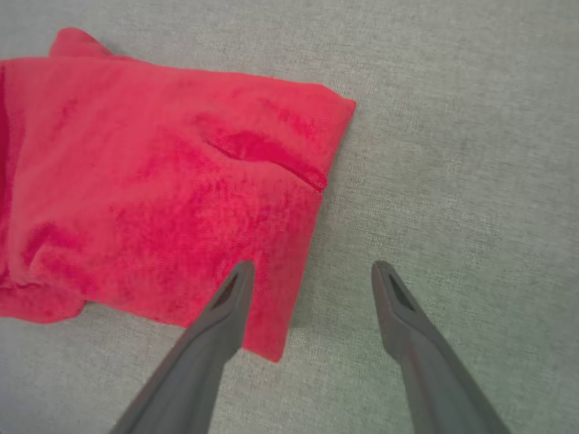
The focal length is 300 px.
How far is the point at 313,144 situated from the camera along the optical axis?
14.5 centimetres

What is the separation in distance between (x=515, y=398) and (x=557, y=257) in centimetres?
7.2

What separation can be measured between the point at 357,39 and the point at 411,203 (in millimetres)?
107

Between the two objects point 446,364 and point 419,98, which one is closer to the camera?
point 446,364

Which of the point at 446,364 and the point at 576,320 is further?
the point at 576,320

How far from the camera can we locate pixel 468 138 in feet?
0.510

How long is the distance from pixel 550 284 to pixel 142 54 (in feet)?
0.917

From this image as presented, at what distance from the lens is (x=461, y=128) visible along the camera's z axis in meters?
0.157

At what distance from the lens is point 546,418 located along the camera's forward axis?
0.427 feet

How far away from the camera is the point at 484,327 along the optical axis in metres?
0.140

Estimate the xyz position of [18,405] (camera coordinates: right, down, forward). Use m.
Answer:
(-0.183, 0.128, 0.201)

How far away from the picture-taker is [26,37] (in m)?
0.234

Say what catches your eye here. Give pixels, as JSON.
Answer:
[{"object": "garment", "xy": [146, 199]}]

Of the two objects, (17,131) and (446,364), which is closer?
(446,364)

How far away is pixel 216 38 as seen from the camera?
19.7cm

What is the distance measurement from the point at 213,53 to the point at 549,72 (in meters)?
0.203

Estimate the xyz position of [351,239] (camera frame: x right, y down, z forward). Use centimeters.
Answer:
(3.3, 1.2, 15.8)

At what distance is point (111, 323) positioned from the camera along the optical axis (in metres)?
0.186
